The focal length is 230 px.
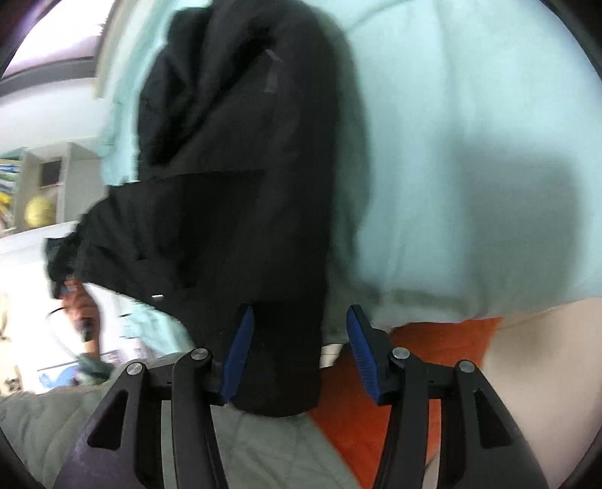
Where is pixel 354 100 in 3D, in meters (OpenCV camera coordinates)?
(0.034, -0.092, 0.117)

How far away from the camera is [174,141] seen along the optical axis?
230mm

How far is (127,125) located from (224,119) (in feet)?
3.251

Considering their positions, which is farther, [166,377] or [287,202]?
[287,202]

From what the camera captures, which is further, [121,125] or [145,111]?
[121,125]

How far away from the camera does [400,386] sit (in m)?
0.062

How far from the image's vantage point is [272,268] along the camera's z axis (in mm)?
129

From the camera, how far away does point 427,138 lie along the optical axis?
0.099 metres

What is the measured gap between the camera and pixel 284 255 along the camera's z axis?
0.126 meters

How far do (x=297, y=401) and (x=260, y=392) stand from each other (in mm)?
26

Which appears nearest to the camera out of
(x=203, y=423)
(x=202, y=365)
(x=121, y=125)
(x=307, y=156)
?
(x=203, y=423)

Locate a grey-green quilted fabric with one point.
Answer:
[45,421]

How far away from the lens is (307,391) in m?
0.138

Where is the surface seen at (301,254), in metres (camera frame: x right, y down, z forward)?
(0.002, 0.001, 0.124)

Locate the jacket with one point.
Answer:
[233, 169]

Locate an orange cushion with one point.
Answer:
(456, 342)

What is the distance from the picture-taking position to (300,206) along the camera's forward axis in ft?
0.393

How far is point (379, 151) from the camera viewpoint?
117mm

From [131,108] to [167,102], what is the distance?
825 millimetres

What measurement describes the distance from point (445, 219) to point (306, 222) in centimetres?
7.5
